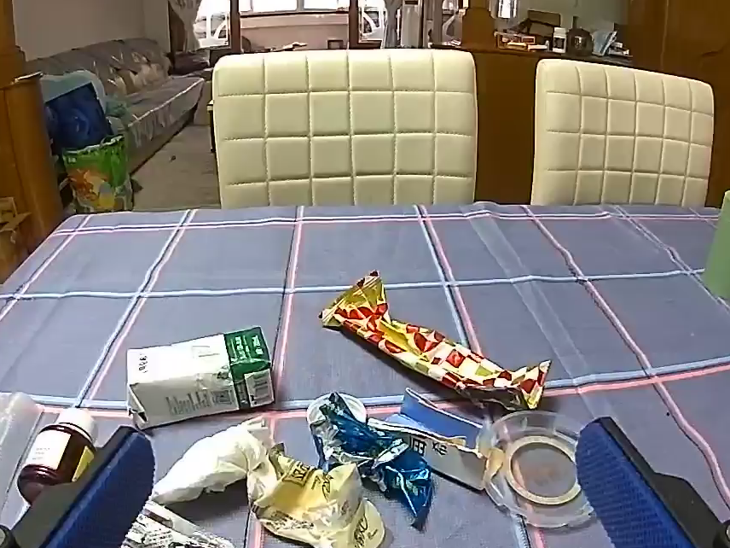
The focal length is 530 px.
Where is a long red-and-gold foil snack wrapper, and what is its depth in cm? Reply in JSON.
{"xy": [436, 355], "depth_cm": 40.7}
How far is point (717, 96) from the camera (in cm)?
151.9
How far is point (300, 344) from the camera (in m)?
0.435
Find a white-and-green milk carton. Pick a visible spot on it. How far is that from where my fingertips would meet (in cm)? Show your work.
Where the fingertips would meet: at (366, 421), depth ≈ 12.9 cm
White-and-green milk carton: at (199, 377), depth ≈ 33.9 cm
Forward = object depth - fingertip depth = 33.9 - 12.9 = 21.0 cm
Right of the fingertips ≈ -11.2 cm
Down from the fingertips ≈ 3.1 cm
Straight-line distance = √(forward² + right² + down²) = √(21.0² + (-11.2)² + 3.1²) = 24.0 cm
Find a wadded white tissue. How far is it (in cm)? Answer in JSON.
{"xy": [214, 465], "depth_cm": 28.1}
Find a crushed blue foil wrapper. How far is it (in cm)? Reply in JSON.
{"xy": [373, 451], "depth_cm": 30.8}
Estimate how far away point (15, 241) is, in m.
2.077
